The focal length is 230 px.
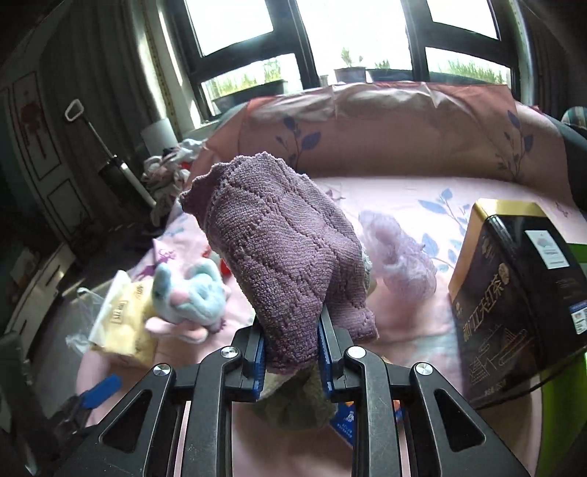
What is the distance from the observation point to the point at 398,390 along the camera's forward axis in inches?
2.49

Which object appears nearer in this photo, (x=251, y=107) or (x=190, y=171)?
(x=251, y=107)

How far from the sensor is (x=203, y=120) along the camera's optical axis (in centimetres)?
114.3

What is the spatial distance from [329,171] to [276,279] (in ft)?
1.496

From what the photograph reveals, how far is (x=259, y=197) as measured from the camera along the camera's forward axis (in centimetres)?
11.1

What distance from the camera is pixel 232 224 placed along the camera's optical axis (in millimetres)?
102

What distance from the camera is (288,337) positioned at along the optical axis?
0.095m

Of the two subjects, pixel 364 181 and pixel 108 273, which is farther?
pixel 108 273

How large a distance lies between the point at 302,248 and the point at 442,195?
377 mm

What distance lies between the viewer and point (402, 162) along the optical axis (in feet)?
1.432

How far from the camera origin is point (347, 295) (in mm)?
131

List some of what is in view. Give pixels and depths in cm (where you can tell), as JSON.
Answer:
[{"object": "lilac mesh puff", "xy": [400, 250]}, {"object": "purple knit cloth", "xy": [279, 250], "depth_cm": 10.4}, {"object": "green cloth", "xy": [294, 404]}]

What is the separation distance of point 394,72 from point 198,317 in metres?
1.329

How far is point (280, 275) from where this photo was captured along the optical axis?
0.100m

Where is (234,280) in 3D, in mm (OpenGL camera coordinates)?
(-82, -41, -315)

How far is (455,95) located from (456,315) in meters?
0.545

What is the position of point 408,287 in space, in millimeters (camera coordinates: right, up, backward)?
(106, -33, -184)

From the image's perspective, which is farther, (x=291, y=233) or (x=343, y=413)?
(x=343, y=413)
